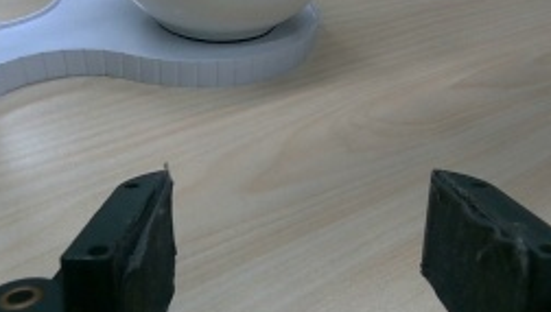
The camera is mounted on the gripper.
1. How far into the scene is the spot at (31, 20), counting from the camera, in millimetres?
Roughly 269 millimetres from the viewpoint.
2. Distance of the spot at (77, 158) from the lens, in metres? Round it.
I'd estimate 0.20 metres.
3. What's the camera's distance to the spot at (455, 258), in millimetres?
I'd say 89 millimetres.
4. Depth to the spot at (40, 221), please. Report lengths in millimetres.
Roughly 169 millimetres.
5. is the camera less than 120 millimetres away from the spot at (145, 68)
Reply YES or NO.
NO
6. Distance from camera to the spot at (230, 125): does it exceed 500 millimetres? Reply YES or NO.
NO
